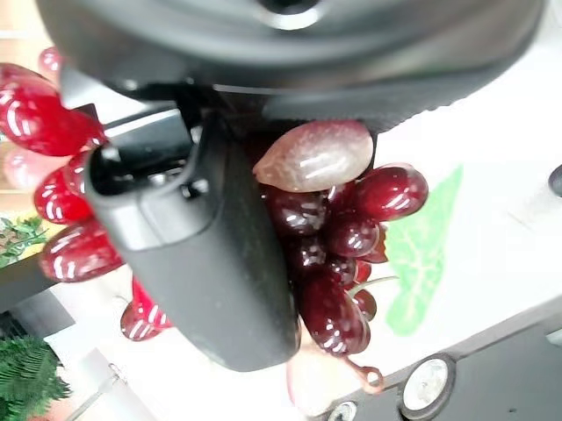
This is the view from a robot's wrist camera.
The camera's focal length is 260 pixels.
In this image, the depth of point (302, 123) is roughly 71 millimetres.
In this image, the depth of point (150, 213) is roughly 49 millimetres.
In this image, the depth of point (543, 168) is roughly 491 millimetres.
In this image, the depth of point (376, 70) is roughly 47 millimetres.
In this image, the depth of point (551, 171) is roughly 486 millimetres.
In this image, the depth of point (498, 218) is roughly 550 millimetres.
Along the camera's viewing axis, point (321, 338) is 88 millimetres out.
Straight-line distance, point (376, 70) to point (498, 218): 670 millimetres.
